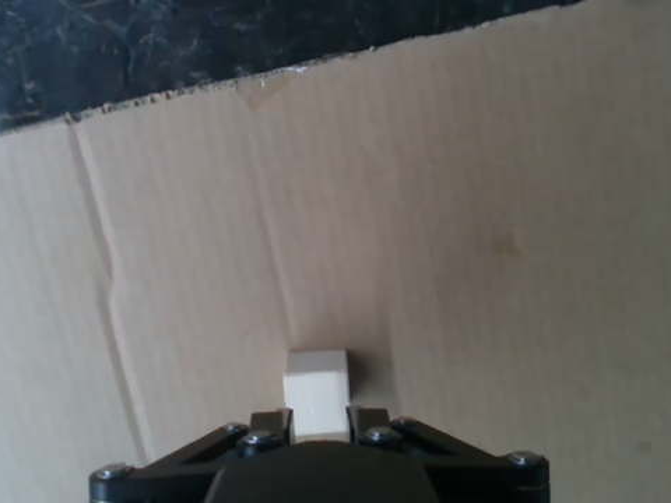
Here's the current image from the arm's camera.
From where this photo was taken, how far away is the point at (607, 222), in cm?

30.9

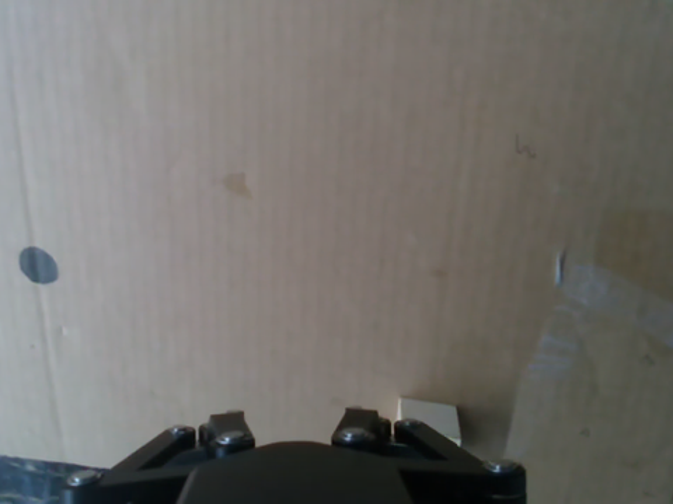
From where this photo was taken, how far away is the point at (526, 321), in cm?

32.5

